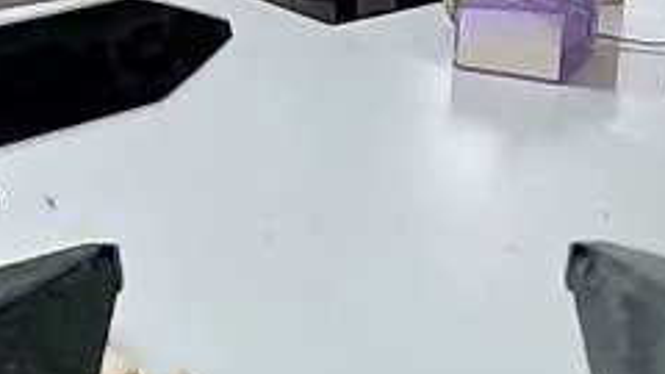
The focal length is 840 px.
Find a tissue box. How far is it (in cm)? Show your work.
Location: (536, 31)
Edges: (457, 14), (595, 33)
Apparent size = √((595 - 457)² + (33 - 14)²) = 139 px
Physical size ≈ 11.8 cm
Depth = focal length × physical size / apparent size = 840 × 11.8 / 139 = 71.3 cm
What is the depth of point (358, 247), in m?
0.471
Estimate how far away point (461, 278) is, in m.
0.444
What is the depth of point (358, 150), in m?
0.590
